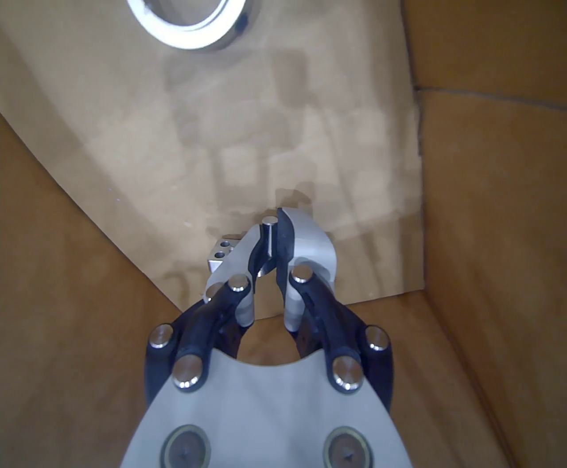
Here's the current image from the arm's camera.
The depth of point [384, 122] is 10.3 cm.
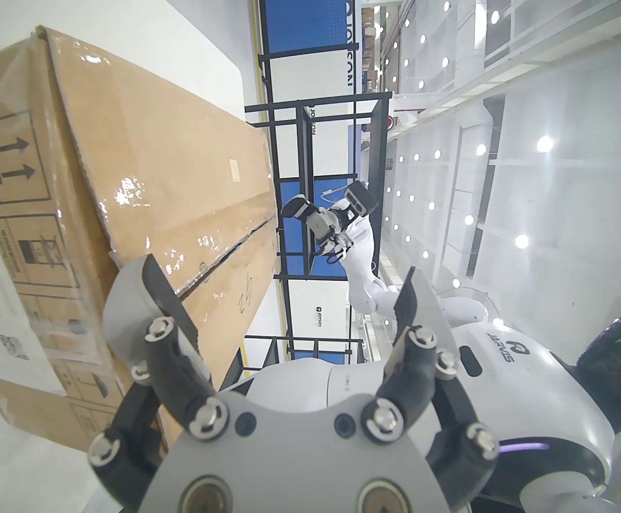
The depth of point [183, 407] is 6.1 cm.
